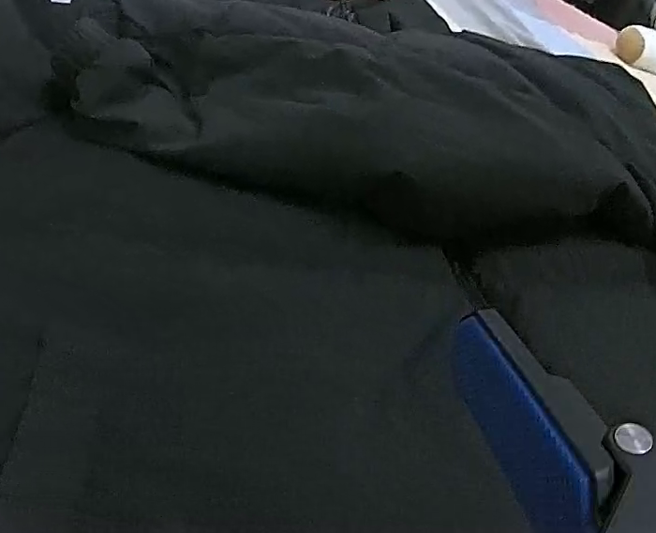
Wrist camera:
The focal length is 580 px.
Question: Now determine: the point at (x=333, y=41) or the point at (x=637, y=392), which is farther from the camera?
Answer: the point at (x=333, y=41)

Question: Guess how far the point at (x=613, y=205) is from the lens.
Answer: 12.9 in

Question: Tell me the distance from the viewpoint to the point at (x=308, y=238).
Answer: 10.2 in

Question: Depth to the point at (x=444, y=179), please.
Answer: 11.0 in

